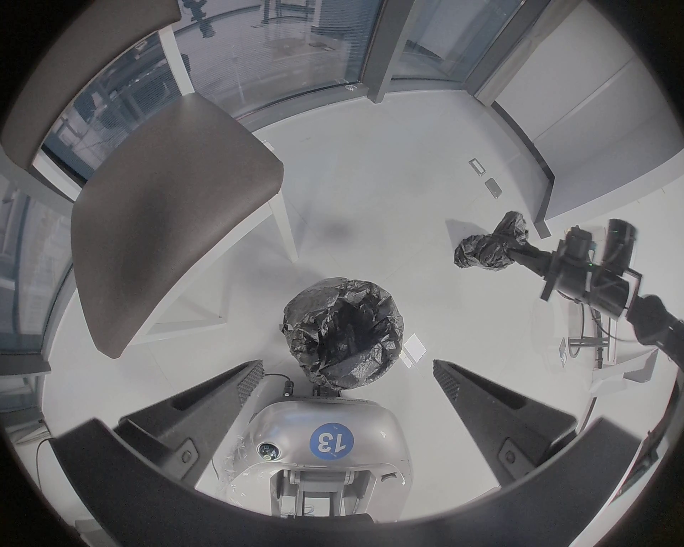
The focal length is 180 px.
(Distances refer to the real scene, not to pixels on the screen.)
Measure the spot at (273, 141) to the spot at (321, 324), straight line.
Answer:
82.1 centimetres
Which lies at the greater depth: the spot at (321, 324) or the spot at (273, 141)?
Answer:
The spot at (273, 141)
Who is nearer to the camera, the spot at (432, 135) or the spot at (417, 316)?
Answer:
The spot at (417, 316)
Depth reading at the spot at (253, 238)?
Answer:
61.6 centimetres
